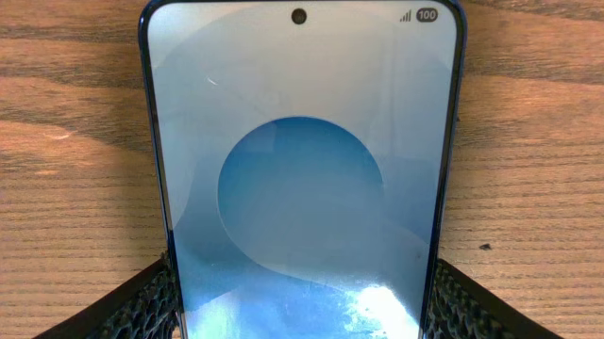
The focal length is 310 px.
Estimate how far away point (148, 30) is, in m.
0.068
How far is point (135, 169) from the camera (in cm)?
8.8
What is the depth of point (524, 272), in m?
0.096
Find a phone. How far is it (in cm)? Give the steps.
Pixel: (303, 88)
Edge pixels: (158, 169), (447, 169)
Size in pixels = 447 − 158 = 289 px
Real size ≈ 7.4 cm
Distance from the camera = focal length × real size ÷ size in pixels = 310 × 7.4 ÷ 289 = 7.9 cm
